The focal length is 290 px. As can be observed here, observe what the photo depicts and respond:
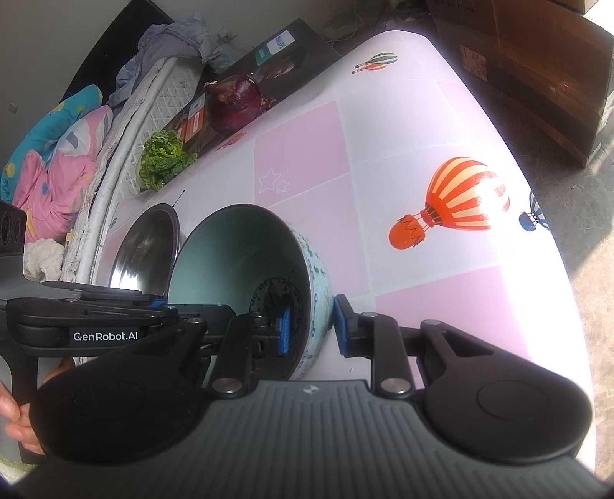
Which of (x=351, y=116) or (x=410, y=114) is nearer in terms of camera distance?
(x=410, y=114)

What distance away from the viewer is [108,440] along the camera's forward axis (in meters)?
0.032

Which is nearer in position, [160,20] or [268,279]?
[268,279]

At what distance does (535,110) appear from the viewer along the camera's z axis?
20.68 inches

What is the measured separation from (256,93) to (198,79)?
1125 millimetres

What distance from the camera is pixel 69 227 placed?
647 mm

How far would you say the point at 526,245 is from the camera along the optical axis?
0.474 feet

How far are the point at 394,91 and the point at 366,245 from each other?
156 mm

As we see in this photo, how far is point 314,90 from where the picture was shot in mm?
305

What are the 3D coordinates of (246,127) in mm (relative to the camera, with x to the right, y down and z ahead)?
(-92, -154, 381)

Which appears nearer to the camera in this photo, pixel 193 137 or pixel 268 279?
pixel 268 279

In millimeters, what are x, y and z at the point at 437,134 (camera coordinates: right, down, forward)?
(98, -78, 199)

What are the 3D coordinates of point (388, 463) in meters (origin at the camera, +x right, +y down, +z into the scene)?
(0.013, 0.037, 0.035)

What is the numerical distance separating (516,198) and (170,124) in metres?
0.811

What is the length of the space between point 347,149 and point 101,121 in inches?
45.69

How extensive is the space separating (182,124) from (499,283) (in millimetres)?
725

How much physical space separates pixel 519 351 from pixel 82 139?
123.7 cm

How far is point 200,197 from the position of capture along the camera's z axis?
12.77 inches

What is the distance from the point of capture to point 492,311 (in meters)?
0.133

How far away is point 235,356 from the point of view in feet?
0.228

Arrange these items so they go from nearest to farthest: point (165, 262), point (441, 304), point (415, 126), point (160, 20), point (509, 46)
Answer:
point (441, 304) < point (415, 126) < point (165, 262) < point (509, 46) < point (160, 20)

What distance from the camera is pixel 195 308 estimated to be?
168mm

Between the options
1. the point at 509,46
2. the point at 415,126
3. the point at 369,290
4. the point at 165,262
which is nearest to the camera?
the point at 369,290
